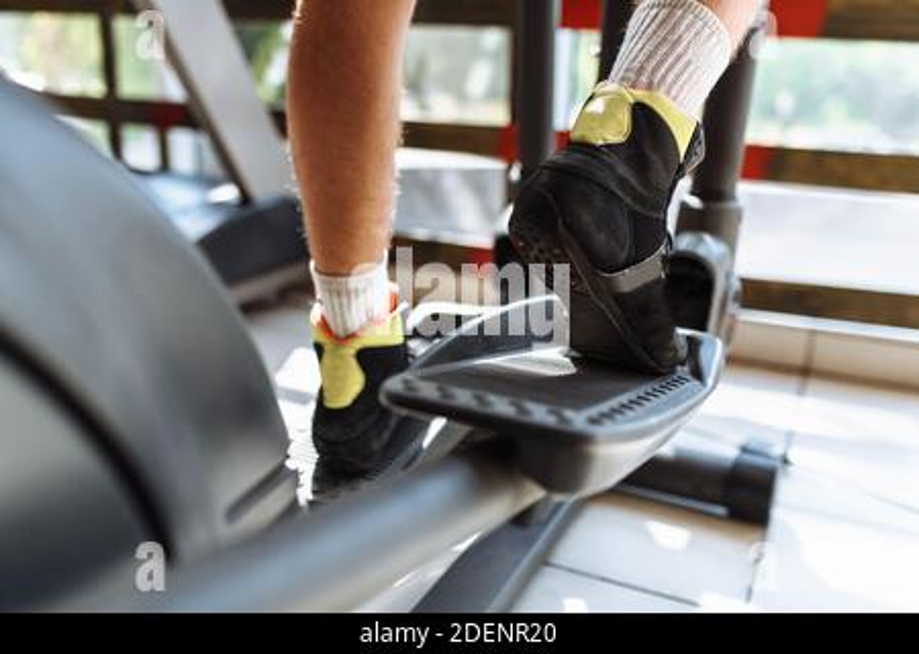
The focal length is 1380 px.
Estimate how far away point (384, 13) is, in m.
1.249
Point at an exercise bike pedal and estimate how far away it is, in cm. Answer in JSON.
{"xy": [558, 401], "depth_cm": 101.3}
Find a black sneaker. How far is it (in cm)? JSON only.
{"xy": [613, 223], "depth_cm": 104.9}
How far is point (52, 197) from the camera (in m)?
0.952
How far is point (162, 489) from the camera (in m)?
0.958
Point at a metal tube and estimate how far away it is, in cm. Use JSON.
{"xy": [356, 542], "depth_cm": 88.2}
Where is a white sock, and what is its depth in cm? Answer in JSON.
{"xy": [354, 297], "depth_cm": 130.2}
